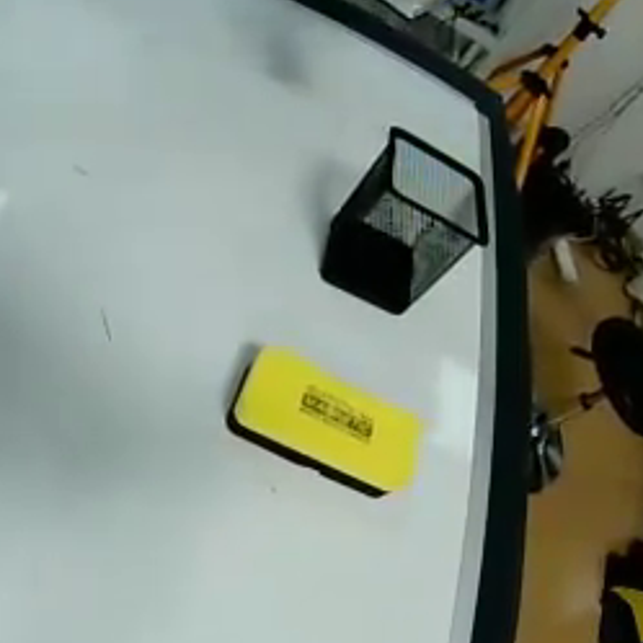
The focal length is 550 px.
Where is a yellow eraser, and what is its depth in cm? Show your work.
Pixel: (298, 414)
Endpoints: (244, 382), (414, 470)
Apparent size = √((414 − 244)² + (470 − 382)²) = 191 px
True size ≈ 11.3 cm
Distance = focal length × true size / apparent size = 550 × 11.3 / 191 = 32.5 cm
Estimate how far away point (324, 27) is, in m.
0.587
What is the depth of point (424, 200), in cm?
36.8
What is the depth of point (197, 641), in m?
0.245
